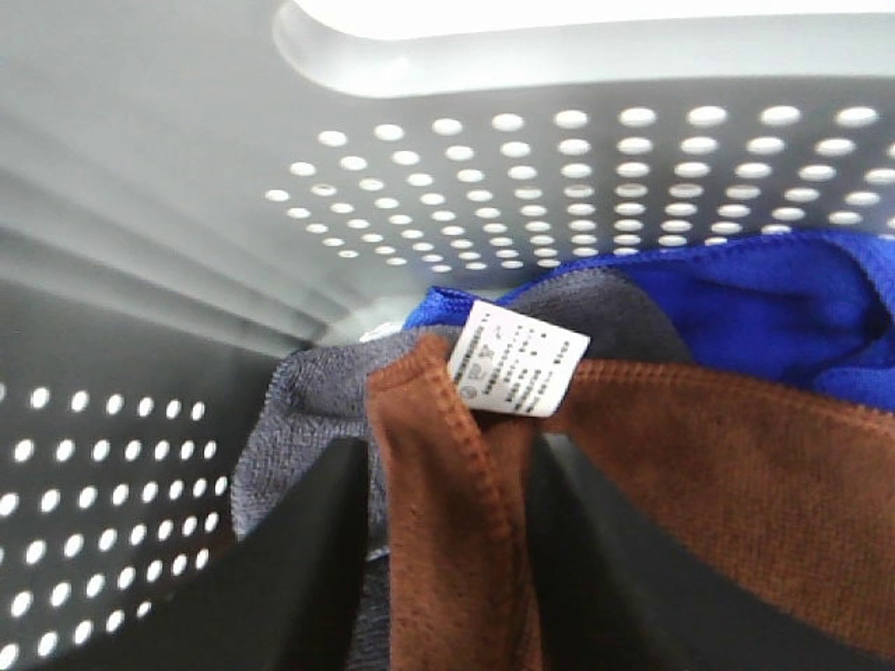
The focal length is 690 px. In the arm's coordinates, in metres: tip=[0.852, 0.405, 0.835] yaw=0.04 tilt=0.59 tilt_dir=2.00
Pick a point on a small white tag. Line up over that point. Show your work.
Small white tag: at (518, 359)
Spot straight below the gripper: (444, 486)
Offset right in the picture ≈ 0.010 m
Offset up in the picture ≈ 0.025 m
Picture right, in the arm's axes = (cos(yaw), sin(yaw)) = (cos(0.04), sin(0.04)) = (0.999, 0.040)
Picture up, in the arm's axes = (-sin(yaw), cos(yaw)) = (-0.040, 0.999)
Move = offset right × picture right + offset up × picture up = 0.010 × (0.999, 0.040) + 0.025 × (-0.040, 0.999) = (0.009, 0.025) m
Target = tip + move = (0.852, 0.405) + (0.009, 0.025) = (0.861, 0.430) m
Distance to move = √(0.009² + 0.025²) = 0.027 m
Lined up to begin with (within 0.02 m)? 0.027 ≥ 0.02, so no
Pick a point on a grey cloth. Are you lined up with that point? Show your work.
Grey cloth: at (302, 420)
Spot straight below the gripper: (444, 486)
Offset right in the picture ≈ -0.050 m
Offset up in the picture ≈ 0.012 m
Picture right, in the arm's axes = (cos(yaw), sin(yaw)) = (cos(0.04), sin(0.04)) = (0.999, 0.040)
Picture up, in the arm's axes = (-sin(yaw), cos(yaw)) = (-0.040, 0.999)
Move = offset right × picture right + offset up × picture up = -0.050 × (0.999, 0.040) + 0.012 × (-0.040, 0.999) = (-0.050, 0.010) m
Target = tip + move = (0.852, 0.405) + (-0.050, 0.010) = (0.802, 0.415) m
Distance to move = √((-0.050)² + 0.010²) = 0.051 m
Lined up (within 0.02 m)? 0.051 ≥ 0.02, so no
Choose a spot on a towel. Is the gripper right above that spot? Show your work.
Towel: at (673, 488)
Spot straight below the gripper: (444, 486)
Offset right in the picture ≈ 0.040 m
Offset up in the picture ≈ -0.001 m
Picture right, in the arm's axes = (cos(yaw), sin(yaw)) = (cos(0.04), sin(0.04)) = (0.999, 0.040)
Picture up, in the arm's axes = (-sin(yaw), cos(yaw)) = (-0.040, 0.999)
Move = offset right × picture right + offset up × picture up = 0.040 × (0.999, 0.040) + (-0.001) × (-0.040, 0.999) = (0.040, 0.001) m
Target = tip + move = (0.852, 0.405) + (0.040, 0.001) = (0.892, 0.406) m
Distance to move = √(0.040² + 0.001²) = 0.040 m
Lined up (within 0.02 m)? 0.040 ≥ 0.02, so no
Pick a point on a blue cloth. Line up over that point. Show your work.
Blue cloth: at (755, 299)
Spot straight below the gripper: (444, 486)
Offset right in the picture ≈ 0.065 m
Offset up in the picture ≈ 0.042 m
Picture right, in the arm's axes = (cos(yaw), sin(yaw)) = (cos(0.04), sin(0.04)) = (0.999, 0.040)
Picture up, in the arm's axes = (-sin(yaw), cos(yaw)) = (-0.040, 0.999)
Move = offset right × picture right + offset up × picture up = 0.065 × (0.999, 0.040) + 0.042 × (-0.040, 0.999) = (0.063, 0.045) m
Target = tip + move = (0.852, 0.405) + (0.063, 0.045) = (0.915, 0.450) m
Distance to move = √(0.063² + 0.045²) = 0.077 m
Lined up to begin with (within 0.02 m)? 0.077 ≥ 0.02, so no
